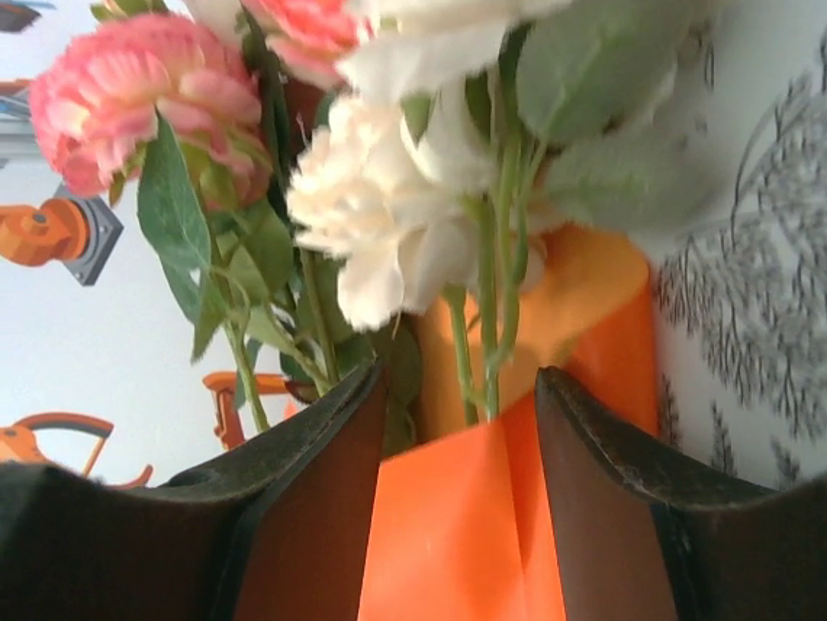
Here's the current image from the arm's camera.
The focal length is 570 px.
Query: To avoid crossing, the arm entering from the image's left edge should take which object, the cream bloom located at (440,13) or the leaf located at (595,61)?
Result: the cream bloom
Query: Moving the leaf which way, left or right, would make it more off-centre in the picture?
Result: right
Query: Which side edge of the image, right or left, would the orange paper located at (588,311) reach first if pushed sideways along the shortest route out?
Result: right
